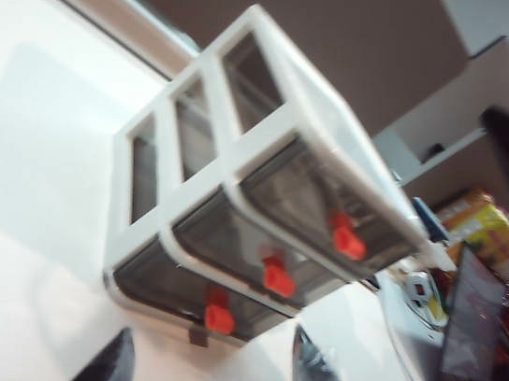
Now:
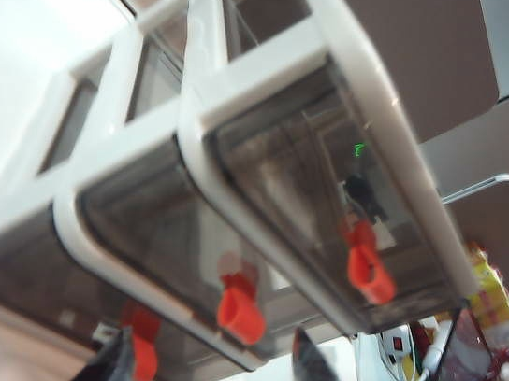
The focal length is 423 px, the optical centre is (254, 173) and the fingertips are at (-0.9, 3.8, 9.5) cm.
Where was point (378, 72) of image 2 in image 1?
[323, 136]
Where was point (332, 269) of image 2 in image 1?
[329, 244]
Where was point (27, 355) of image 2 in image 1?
[156, 328]
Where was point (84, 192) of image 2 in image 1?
[175, 226]
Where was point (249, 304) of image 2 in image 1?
[282, 273]
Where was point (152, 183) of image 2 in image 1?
[212, 213]
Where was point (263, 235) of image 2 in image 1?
[283, 232]
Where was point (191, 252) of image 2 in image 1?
[239, 247]
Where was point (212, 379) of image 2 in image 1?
[267, 328]
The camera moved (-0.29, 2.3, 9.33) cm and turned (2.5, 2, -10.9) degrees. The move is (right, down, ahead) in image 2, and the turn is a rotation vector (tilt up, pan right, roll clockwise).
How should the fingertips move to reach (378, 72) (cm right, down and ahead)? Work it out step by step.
In image 1: (323, 136)
Lens distortion: small
Corrected for the turn = (323, 136) rotated by (-2.5, -2, 10.9) degrees = (312, 167)
Shift in y = 167 - 72 = 95 px
Pixels from centre = 167 - 173 = -6 px
Depth = (focal length × move down - pixels from centre × move ahead) / shift = (423 × 2.3 - (-6) × 9.33) / 95 = (972.9 - (-55.98)) / 95 = 1028.88 / 95 = 10.8 cm
Right of the camera = (x - centre x) × depth / focal length = (378 - 254) × 10.8 / 423 = 3.2 cm
Down from the camera = (y - centre y) × depth / focal length = (72 - 173) × 10.8 / 423 = -2.6 cm
Offset = (right, down, depth) - fingertips = (3.2, -2.6, 10.8) - (-0.9, 3.8, 9.5) = (4.1, -6.4, 1.3) cm
Between the fingers? no
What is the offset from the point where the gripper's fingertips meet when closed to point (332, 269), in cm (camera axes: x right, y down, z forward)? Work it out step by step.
In image 1: (329, 244)
Lens distortion: small
Corrected for the turn = (329, 244) rotated by (-2.5, -2, 10.9) degrees = (298, 274)
Shift in x = 298 - 332 = -34 px
Pixels from centre = 298 - 254 = 44 px
Depth = (focal length × move right - pixels from centre × move ahead) / shift = (423 × (-0.29) - 44 × 9.33) / (-34) = (-122.67 - 410.52) / (-34) = -533.19 / (-34) = 15.7 cm
Right of the camera = (x - centre x) × depth / focal length = (332 - 254) × 15.7 / 423 = 2.9 cm
Down from the camera = (y - centre y) × depth / focal length = (269 - 173) × 15.7 / 423 = 3.6 cm
Offset = (right, down, depth) - fingertips = (2.9, 3.6, 15.7) - (-0.9, 3.8, 9.5) = (3.8, -0.2, 6.2) cm
Between the fingers? no
